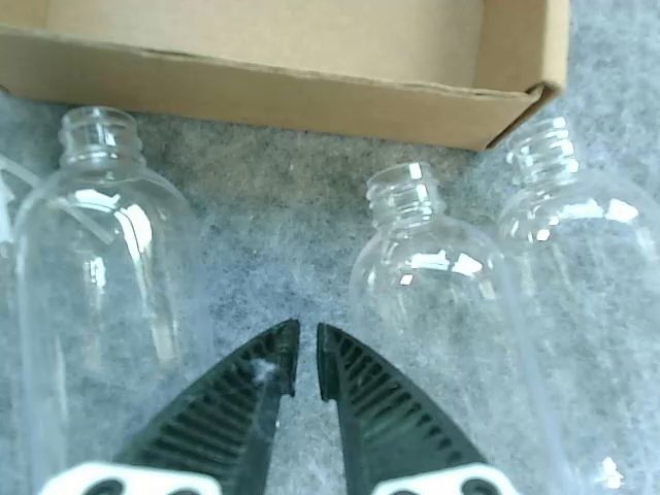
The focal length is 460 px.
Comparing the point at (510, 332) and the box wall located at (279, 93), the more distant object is the point at (510, 332).
